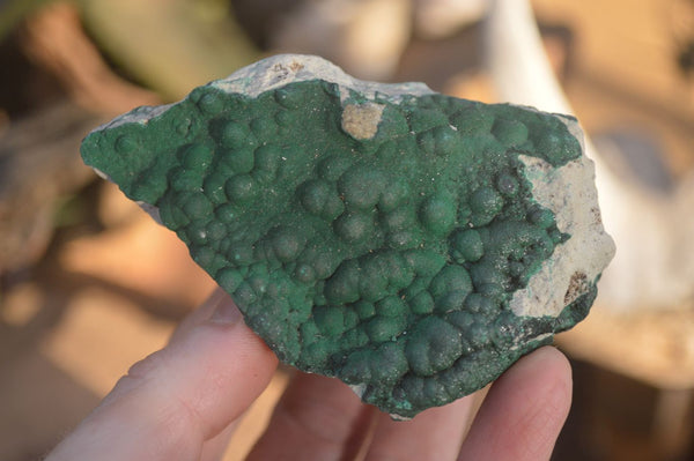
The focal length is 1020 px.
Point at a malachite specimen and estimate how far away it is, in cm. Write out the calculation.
Pixel: (374, 222)
Endpoints: (91, 134), (591, 291)
Span in the image = √((591 - 91)² + (291 - 134)²) = 524 px
Real span ≈ 9.8 cm
Depth = focal length · real span / span in the image = 1020 · 9.8 / 524 = 19.1 cm
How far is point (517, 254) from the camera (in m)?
0.188
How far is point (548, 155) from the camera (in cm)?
19.4
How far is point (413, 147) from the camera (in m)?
0.193
